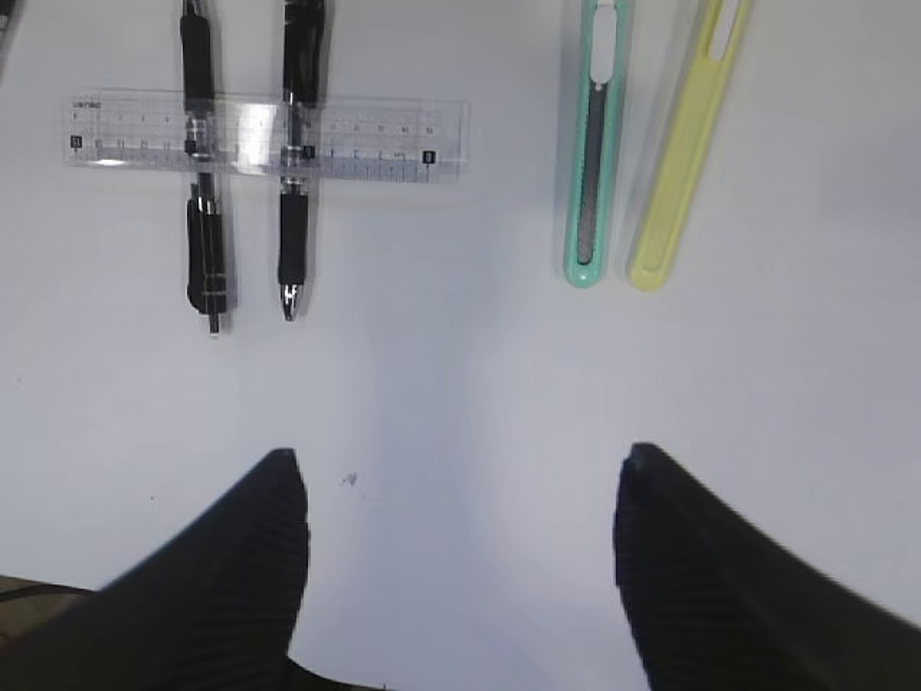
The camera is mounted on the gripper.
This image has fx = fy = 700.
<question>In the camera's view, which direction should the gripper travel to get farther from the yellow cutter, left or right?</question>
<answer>left</answer>
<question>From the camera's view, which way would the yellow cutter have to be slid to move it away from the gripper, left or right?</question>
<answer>right</answer>
